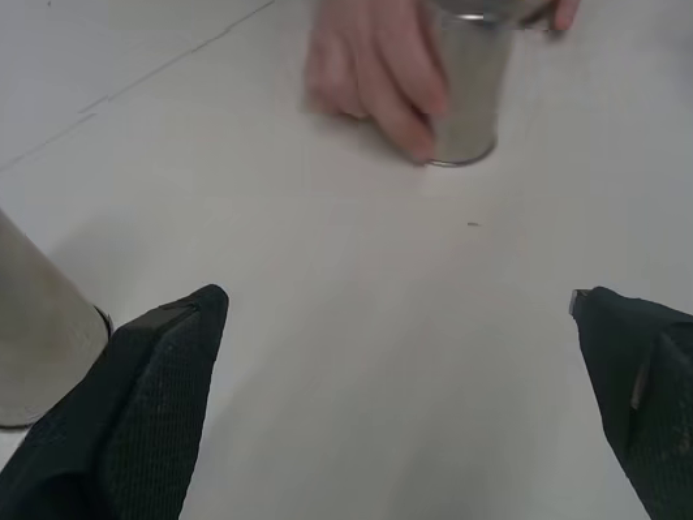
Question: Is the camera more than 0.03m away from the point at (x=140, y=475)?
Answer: Yep.

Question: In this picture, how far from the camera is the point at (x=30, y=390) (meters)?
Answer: 0.183m.

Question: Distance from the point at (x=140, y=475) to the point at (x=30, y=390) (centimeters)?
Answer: 14.7cm.

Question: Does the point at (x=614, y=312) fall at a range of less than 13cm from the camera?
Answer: Yep.

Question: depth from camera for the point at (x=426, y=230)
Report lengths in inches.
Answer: 9.9in.

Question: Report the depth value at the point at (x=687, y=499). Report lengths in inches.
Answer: 2.6in.

